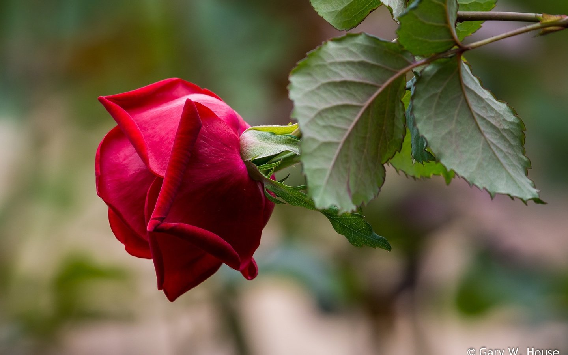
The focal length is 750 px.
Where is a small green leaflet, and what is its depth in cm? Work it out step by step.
Position in the image: (350, 117)
Endpoints: (339, 210), (360, 33)
Size in pixels = √((360 - 339)² + (210 - 33)²) = 178 px
Real size ≈ 4.6 cm
Distance = focal length × real size / size in pixels = 750 × 4.6 / 178 = 19.4 cm
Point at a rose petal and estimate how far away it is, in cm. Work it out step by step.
Position in the image: (220, 190)
Endpoints: (196, 104), (241, 268)
Size in pixels = √((241 - 196)² + (268 - 104)²) = 170 px
Real size ≈ 5.0 cm
Distance = focal length × real size / size in pixels = 750 × 5.0 / 170 = 22.1 cm
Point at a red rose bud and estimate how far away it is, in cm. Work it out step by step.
Position in the image: (180, 184)
Endpoints: (144, 87), (213, 272)
Size in pixels = √((213 - 144)² + (272 - 87)²) = 197 px
Real size ≈ 5.9 cm
Distance = focal length × real size / size in pixels = 750 × 5.9 / 197 = 22.5 cm
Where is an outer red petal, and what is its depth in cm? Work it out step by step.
Position in the image: (161, 117)
Endpoints: (117, 122), (230, 108)
Size in pixels = √((230 - 117)² + (122 - 108)²) = 114 px
Real size ≈ 3.5 cm
Distance = focal length × real size / size in pixels = 750 × 3.5 / 114 = 23.0 cm
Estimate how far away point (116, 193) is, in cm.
22.5
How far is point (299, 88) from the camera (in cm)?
18.9
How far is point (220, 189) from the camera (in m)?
0.22
